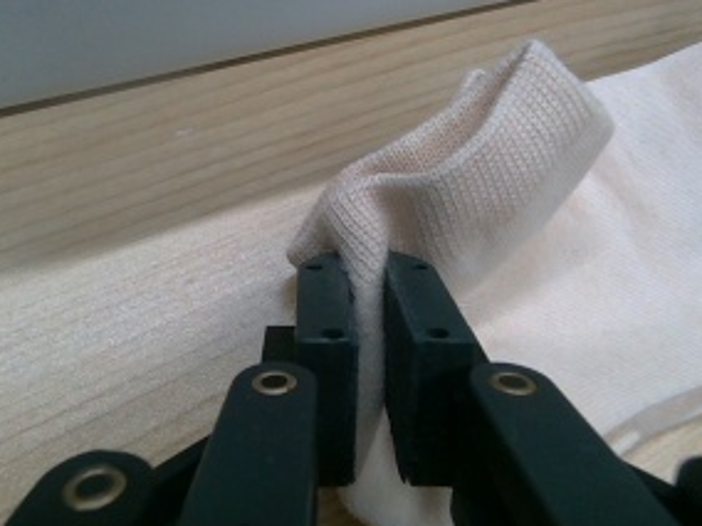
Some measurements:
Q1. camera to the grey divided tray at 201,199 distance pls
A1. There isn't a grey divided tray in this view.

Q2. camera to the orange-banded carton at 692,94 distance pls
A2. The camera can't see the orange-banded carton from here.

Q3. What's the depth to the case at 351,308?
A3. I can't find the case in this picture.

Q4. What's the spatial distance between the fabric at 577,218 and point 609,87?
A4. 5.2 cm.

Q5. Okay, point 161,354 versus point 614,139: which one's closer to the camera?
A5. Point 161,354.

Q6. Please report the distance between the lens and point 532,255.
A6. 11.8 cm.

